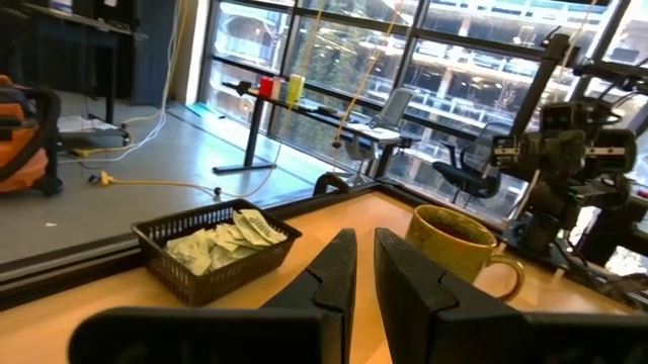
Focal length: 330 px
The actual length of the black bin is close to 0.17 m.
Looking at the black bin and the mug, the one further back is the mug.
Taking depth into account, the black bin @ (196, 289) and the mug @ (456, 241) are 0.27 m apart.
